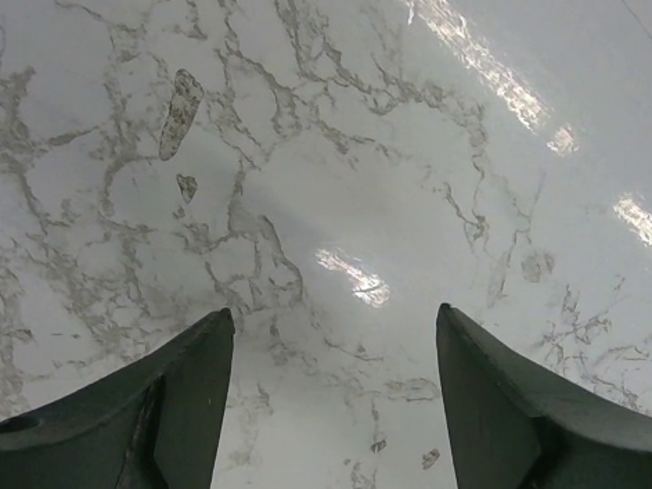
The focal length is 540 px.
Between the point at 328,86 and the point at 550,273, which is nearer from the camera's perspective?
the point at 328,86

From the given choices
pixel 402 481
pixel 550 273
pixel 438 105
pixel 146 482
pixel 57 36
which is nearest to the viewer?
pixel 146 482

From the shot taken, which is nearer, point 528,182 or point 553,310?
point 528,182

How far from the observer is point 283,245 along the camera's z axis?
0.180 m

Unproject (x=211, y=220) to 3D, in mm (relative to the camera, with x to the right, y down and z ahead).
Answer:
(-36, -7, 173)

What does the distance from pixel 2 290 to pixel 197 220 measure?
0.065m

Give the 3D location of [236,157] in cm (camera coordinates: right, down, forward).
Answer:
(-2.7, -2.7, 16.7)

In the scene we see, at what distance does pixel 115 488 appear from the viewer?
0.234ft

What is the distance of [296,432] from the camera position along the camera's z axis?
21.0 centimetres

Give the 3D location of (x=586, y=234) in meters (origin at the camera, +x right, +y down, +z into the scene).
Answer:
(0.095, -0.004, 0.196)

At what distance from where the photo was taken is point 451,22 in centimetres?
16.2

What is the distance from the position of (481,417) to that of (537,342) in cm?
12.2

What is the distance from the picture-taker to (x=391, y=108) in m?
0.169

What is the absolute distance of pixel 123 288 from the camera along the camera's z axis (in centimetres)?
17.7

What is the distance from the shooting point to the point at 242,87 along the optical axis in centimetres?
16.0

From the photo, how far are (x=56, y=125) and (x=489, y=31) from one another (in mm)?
131

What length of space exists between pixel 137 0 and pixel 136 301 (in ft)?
0.299

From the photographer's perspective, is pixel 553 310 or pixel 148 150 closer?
pixel 148 150

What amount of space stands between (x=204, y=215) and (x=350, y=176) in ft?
0.158

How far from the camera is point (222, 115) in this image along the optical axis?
162mm

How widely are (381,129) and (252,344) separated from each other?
0.283ft

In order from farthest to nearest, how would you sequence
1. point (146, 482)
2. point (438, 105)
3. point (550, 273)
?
point (550, 273) → point (438, 105) → point (146, 482)

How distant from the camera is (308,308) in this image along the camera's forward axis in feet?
0.624
